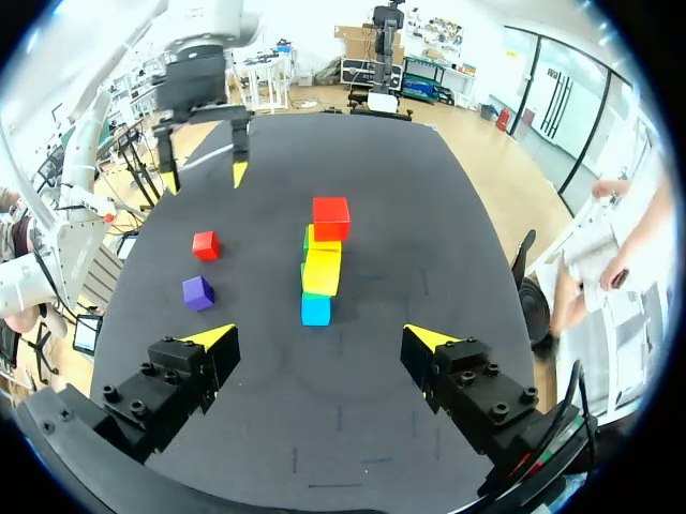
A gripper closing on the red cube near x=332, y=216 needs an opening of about 3 cm.
